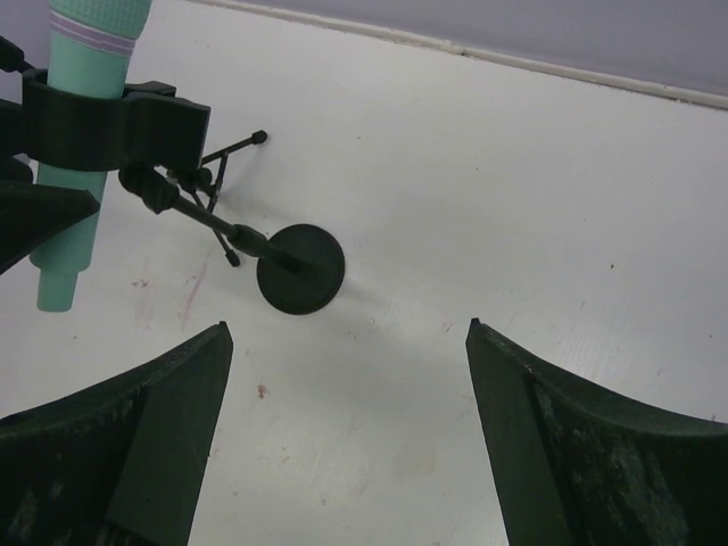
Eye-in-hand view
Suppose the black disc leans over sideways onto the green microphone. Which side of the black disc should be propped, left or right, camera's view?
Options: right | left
left
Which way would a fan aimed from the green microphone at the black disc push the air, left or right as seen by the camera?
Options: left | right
right
